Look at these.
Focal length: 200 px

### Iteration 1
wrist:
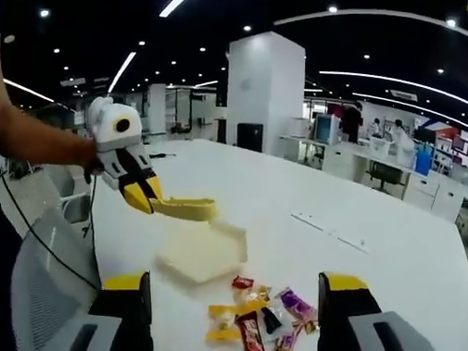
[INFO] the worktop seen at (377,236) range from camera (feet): 1.6

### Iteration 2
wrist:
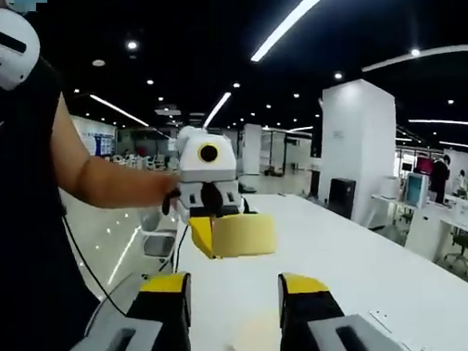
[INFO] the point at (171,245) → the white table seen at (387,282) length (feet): 4.5
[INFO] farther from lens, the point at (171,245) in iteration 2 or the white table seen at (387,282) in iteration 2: point at (171,245) in iteration 2

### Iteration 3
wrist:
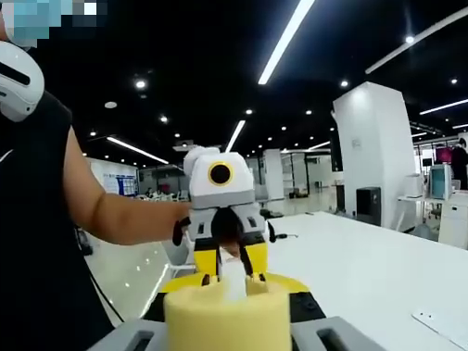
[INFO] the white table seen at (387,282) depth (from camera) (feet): 1.5
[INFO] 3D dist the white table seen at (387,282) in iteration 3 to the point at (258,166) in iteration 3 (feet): 17.3
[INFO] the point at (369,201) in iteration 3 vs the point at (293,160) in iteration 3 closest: point at (369,201) in iteration 3
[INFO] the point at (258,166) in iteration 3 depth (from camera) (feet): 18.7
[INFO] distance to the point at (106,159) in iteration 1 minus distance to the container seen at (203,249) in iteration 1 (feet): -0.6
